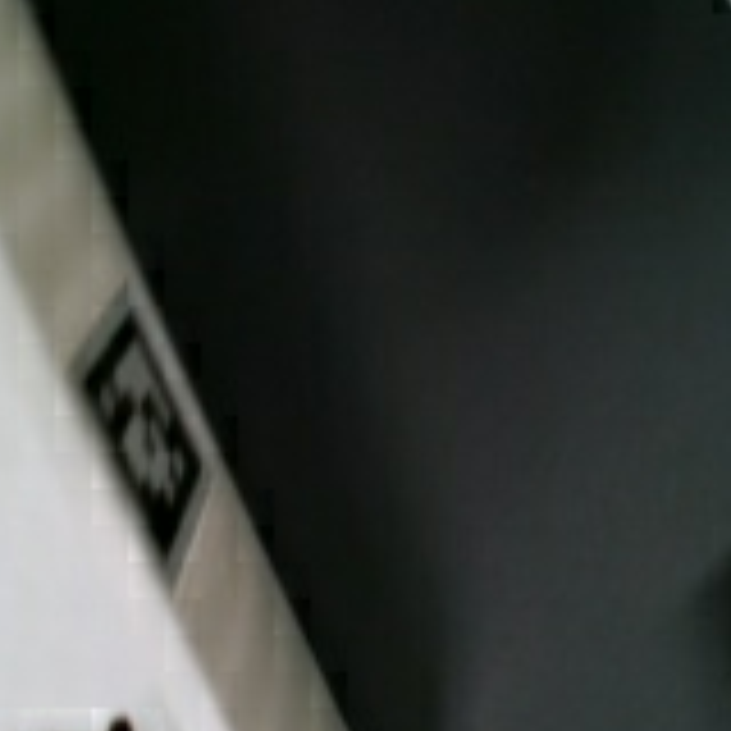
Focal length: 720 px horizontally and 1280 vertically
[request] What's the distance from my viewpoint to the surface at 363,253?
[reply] 13.1cm
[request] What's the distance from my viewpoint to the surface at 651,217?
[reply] 12.7cm
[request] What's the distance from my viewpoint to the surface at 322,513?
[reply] 14.1cm
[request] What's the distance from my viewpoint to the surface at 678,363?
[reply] 13.2cm
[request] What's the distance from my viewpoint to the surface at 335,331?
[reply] 13.4cm
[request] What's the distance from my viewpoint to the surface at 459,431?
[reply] 13.6cm
